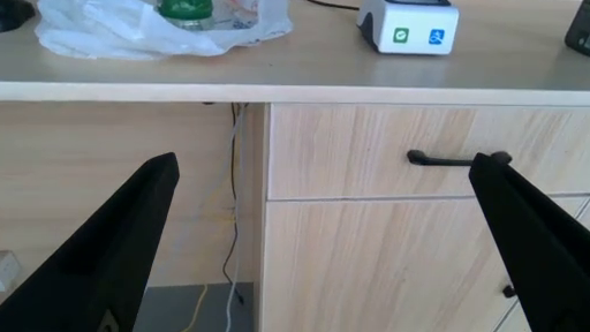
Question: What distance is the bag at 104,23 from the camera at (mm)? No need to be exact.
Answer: Somewhere near 345 mm.

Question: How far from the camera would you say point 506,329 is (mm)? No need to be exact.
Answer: Approximately 698 mm.

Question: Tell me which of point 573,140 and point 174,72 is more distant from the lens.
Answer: Point 573,140, I'd say.

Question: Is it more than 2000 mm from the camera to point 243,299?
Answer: no

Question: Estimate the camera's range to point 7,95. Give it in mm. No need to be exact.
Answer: Around 352 mm.

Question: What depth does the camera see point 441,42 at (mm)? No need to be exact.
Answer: Maybe 461 mm.

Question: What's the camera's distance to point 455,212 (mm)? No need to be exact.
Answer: Its depth is about 517 mm.

